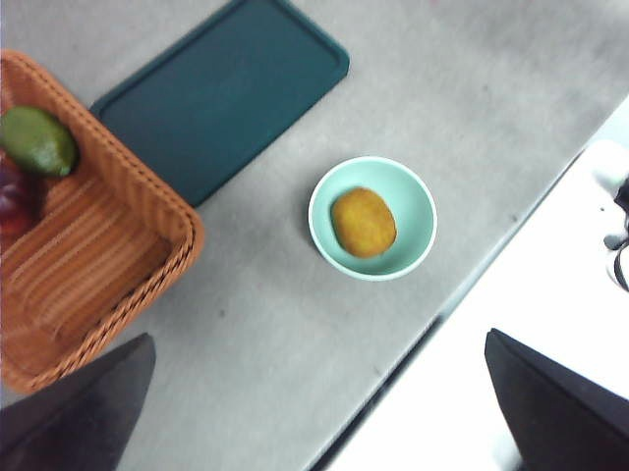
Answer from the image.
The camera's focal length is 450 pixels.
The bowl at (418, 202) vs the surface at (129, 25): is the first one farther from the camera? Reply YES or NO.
NO.
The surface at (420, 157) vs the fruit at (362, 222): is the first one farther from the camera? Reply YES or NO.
YES.
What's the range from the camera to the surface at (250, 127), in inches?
19.3 inches.
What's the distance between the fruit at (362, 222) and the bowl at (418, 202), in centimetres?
6.1 centimetres.
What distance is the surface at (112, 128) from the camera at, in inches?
18.9 inches.
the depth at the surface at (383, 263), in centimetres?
43.2 centimetres.
